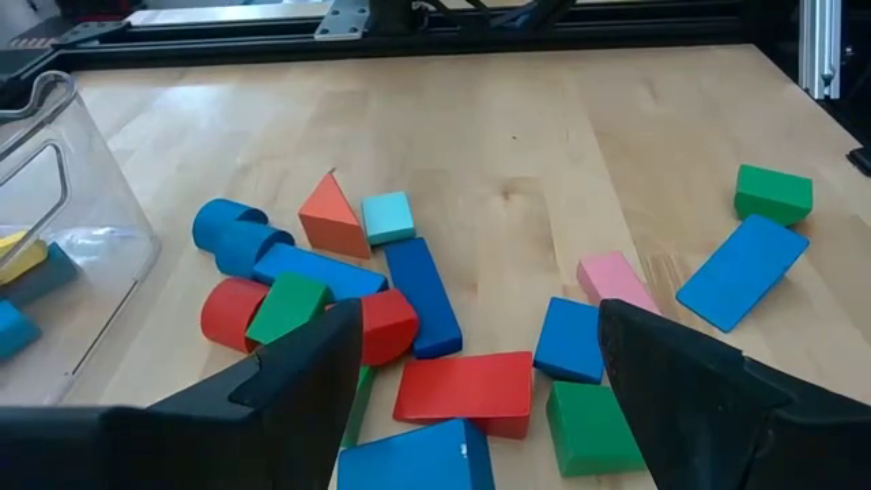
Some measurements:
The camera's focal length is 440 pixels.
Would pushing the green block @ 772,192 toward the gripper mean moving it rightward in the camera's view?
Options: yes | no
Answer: no
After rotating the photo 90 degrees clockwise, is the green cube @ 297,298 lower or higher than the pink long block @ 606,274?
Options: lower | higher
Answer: higher
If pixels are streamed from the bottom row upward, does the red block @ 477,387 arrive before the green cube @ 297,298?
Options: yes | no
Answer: yes
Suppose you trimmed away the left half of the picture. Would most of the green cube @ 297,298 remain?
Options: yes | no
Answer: no
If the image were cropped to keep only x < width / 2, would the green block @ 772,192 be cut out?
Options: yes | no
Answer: yes
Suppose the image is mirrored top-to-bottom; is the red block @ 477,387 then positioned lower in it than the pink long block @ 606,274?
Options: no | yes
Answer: no
